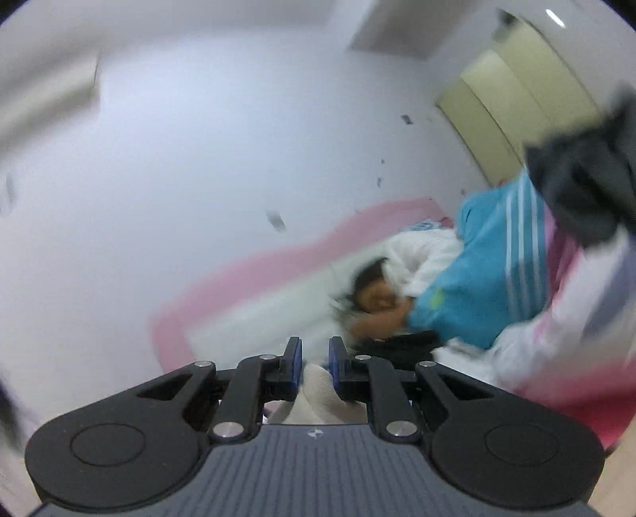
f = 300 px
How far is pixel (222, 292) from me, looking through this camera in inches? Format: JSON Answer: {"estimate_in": 41.3}
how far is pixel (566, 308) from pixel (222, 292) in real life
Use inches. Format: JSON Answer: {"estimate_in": 40.2}
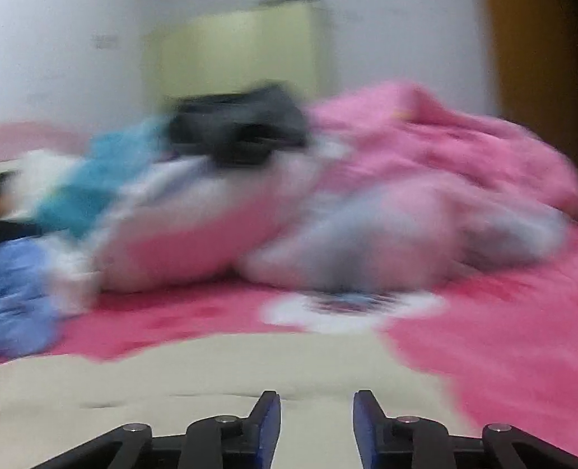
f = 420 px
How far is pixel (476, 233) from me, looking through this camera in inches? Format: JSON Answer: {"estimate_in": 23.5}
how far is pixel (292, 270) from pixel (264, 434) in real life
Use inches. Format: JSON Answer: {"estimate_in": 21.7}
